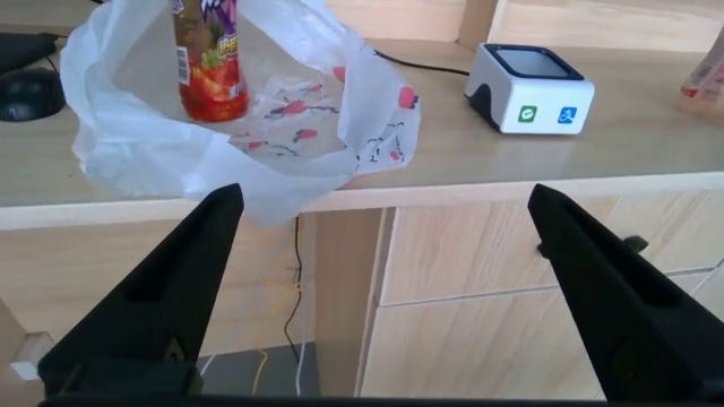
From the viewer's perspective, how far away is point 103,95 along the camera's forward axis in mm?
189

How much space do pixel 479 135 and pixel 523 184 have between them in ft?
0.299

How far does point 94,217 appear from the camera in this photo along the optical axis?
26.0cm

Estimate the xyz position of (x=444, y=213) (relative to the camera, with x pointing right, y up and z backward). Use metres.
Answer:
(0.073, 0.001, -0.330)

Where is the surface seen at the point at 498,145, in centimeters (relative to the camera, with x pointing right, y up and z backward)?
(13.8, 7.0, -37.5)

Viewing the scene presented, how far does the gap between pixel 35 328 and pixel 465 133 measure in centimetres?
117.4

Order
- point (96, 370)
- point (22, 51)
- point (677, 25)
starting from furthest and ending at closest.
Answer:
1. point (677, 25)
2. point (22, 51)
3. point (96, 370)

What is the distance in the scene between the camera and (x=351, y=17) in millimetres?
660

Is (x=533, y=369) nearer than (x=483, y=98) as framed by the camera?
No

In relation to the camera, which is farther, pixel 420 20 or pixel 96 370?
pixel 420 20

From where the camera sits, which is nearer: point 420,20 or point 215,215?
point 215,215

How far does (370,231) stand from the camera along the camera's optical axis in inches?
14.66

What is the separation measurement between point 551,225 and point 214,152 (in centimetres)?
15.1

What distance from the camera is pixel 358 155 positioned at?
11.07 inches

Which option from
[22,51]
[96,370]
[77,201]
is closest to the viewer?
[96,370]

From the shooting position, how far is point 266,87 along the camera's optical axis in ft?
1.403

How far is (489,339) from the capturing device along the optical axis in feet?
1.582

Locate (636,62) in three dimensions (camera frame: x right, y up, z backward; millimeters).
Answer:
(532, 295, -718)

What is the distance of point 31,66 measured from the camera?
17.60 inches

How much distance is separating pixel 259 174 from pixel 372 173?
0.135 metres

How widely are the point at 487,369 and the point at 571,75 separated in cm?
39.4

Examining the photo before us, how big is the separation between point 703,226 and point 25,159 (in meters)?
0.676

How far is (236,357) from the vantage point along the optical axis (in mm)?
1145
